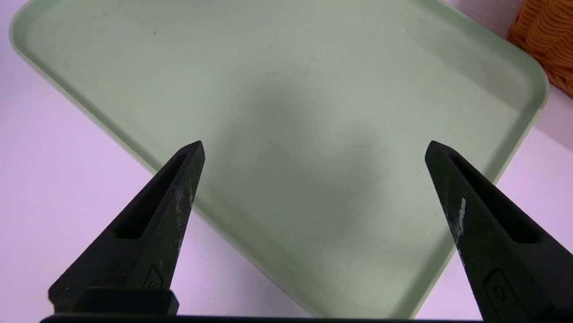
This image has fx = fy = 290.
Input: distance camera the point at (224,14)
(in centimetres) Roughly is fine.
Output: About 26 centimetres
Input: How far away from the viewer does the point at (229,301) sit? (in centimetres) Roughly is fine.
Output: About 20 centimetres
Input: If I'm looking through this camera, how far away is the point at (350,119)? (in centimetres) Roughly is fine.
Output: About 23 centimetres
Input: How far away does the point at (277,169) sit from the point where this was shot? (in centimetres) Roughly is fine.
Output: About 22 centimetres
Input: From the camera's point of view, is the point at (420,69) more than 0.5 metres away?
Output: No
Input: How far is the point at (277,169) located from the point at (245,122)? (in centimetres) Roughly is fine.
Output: About 5 centimetres
